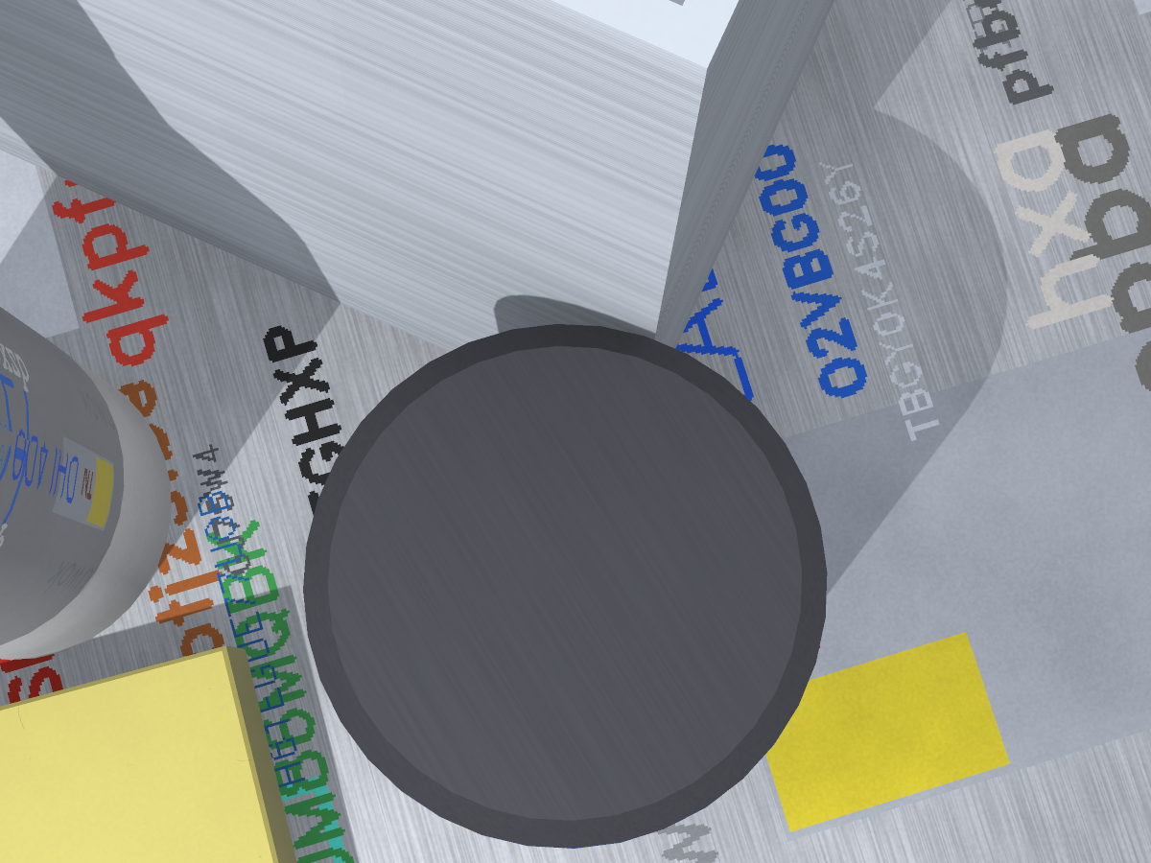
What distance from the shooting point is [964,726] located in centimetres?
37.3

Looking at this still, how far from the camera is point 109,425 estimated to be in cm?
33.6

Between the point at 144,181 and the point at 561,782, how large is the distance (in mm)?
148

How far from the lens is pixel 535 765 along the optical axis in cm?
26.4

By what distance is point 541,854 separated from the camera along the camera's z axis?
1.213ft

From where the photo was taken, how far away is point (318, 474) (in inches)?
14.98

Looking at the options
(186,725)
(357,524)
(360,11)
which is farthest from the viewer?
(186,725)

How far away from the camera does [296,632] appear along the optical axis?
0.376m

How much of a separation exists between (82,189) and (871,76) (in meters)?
0.162

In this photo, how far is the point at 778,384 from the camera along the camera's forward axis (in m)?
0.383

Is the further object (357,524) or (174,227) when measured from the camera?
(174,227)

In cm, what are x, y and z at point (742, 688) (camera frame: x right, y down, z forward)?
(2.3, 3.5, 26.5)

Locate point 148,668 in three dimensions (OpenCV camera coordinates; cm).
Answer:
(-7.9, 4.4, 35.4)

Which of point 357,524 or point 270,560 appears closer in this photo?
point 357,524

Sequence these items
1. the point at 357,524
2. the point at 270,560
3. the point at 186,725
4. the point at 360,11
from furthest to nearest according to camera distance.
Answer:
the point at 270,560 > the point at 186,725 > the point at 357,524 > the point at 360,11

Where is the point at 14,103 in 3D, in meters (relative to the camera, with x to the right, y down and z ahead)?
(-0.096, -0.056, 0.330)

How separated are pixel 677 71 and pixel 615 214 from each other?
0.186ft

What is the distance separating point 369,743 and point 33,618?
0.291 feet

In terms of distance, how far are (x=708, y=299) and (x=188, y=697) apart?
0.128 meters

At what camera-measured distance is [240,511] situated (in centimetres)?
37.9

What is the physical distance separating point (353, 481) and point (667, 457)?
4.4 centimetres

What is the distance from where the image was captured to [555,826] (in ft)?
0.864

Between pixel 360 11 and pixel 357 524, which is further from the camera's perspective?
pixel 357 524
